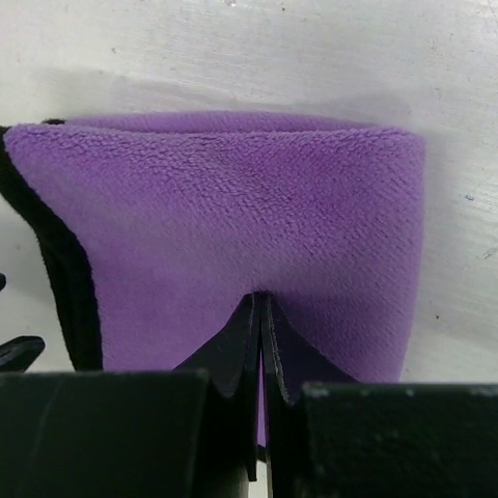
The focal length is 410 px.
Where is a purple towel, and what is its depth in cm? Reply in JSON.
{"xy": [181, 213], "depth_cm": 13.5}
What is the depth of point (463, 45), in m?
0.115
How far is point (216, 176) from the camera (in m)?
0.127
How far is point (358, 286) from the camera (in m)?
0.137
